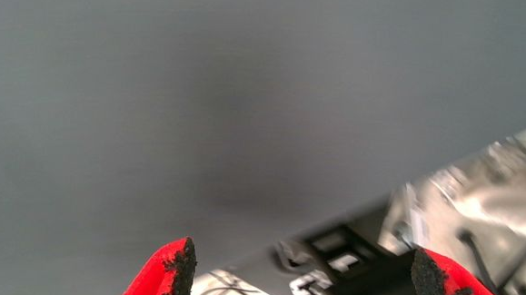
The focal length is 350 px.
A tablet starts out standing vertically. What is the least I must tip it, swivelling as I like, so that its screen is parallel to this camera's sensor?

69 degrees

